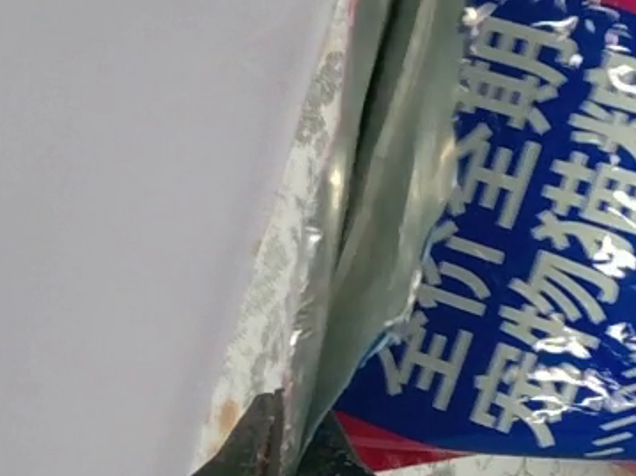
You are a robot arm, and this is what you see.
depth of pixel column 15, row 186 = 543 mm
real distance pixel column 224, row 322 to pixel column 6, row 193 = 207 mm
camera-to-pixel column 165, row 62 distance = 602 mm
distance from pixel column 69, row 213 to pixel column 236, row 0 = 218 mm
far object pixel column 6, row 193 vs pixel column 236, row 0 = pixel column 236, row 0
